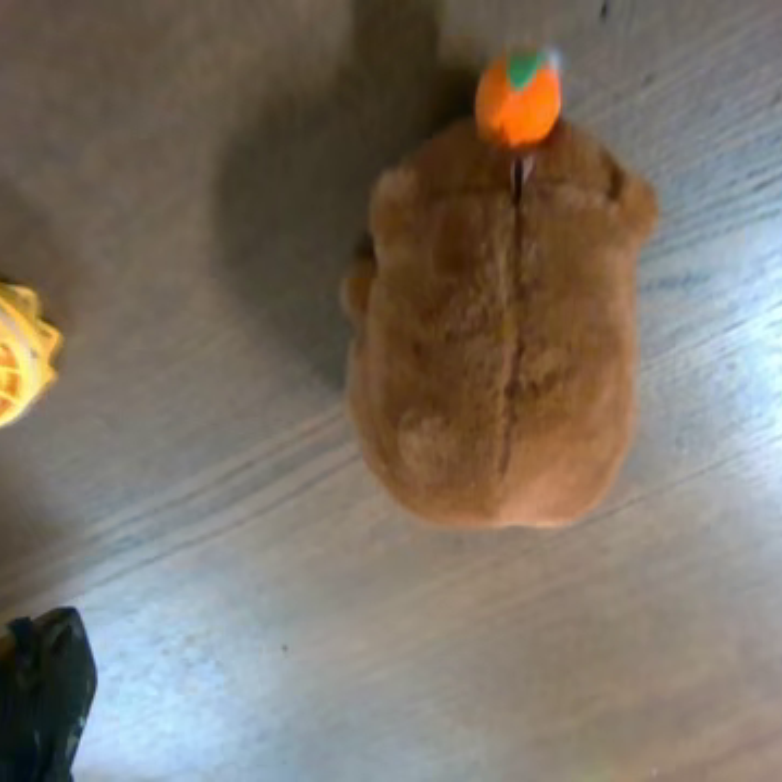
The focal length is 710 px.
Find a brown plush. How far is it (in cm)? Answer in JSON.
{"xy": [487, 296], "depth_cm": 15.9}
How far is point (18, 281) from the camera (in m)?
0.24
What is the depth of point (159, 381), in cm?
25.4
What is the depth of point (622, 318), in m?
0.17
